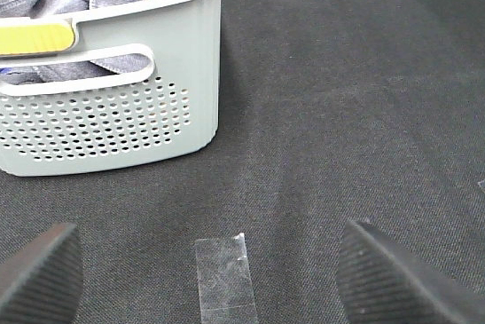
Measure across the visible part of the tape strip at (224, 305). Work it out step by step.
Real span ≈ 4.3 cm
Edges: (200, 309), (254, 301)
Apparent span = √((254 − 200)² + (309 − 301)²) = 55 px
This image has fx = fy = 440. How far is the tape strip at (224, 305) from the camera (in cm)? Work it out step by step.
Distance = focal length × real span / apparent span = 440 × 4.3 / 55 = 34.4 cm
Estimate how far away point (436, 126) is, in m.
0.47
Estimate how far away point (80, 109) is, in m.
0.36
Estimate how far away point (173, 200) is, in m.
0.42
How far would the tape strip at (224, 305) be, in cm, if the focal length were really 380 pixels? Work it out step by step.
Distance = focal length × real span / apparent span = 380 × 4.3 / 55 = 29.7 cm
